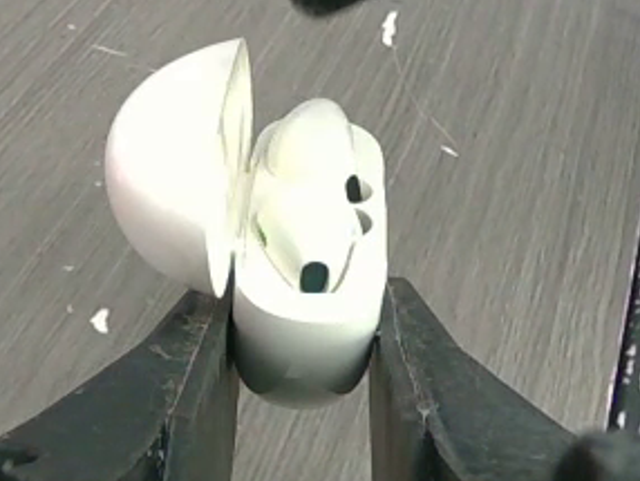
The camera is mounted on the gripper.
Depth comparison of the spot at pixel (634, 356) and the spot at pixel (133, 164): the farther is the spot at pixel (634, 356).
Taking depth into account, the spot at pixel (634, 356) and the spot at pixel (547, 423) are 29.7 cm apart.
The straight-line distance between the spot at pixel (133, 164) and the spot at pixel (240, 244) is 1.7 cm.
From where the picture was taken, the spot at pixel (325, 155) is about 12.8 cm away.
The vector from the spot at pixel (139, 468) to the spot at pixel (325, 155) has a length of 6.7 cm.
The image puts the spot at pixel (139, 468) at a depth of 7.0 cm.
